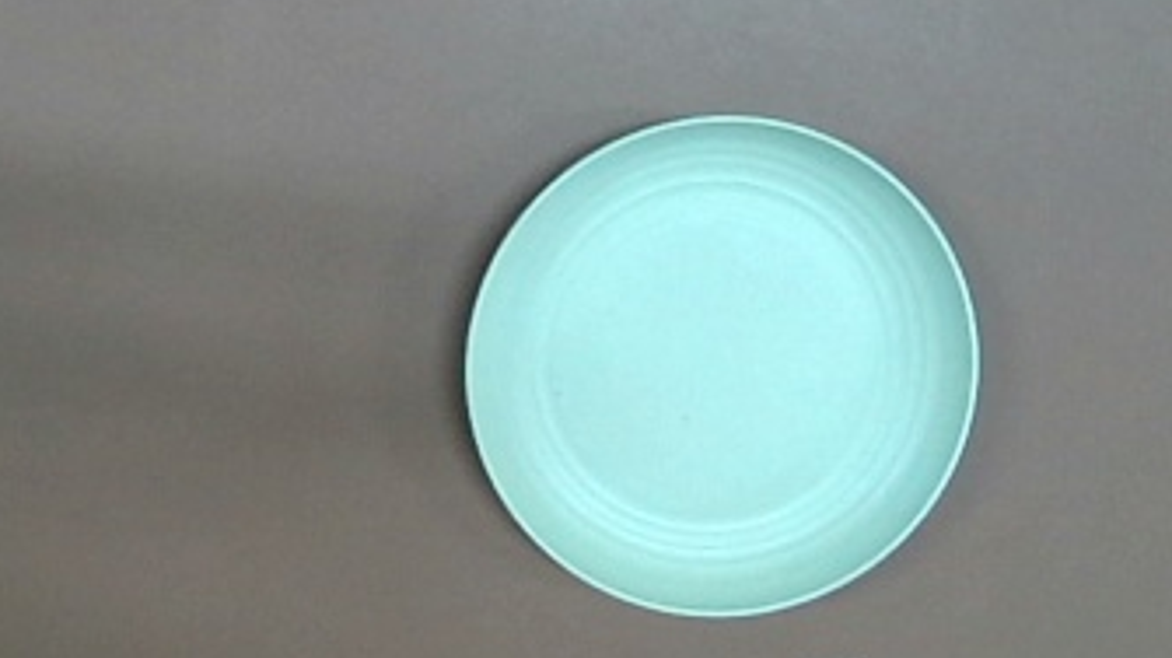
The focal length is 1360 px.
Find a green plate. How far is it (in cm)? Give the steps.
Position in the image: (725, 327)
Endpoints: (543, 546), (904, 185)
Apparent span = √((904 - 543)² + (546 - 185)²) = 511 px
Actual span ≈ 22.4 cm
Depth = focal length × actual span / apparent span = 1360 × 22.4 / 511 = 59.6 cm
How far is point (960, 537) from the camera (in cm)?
62.3
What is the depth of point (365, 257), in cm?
61.3
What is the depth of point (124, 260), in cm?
61.5
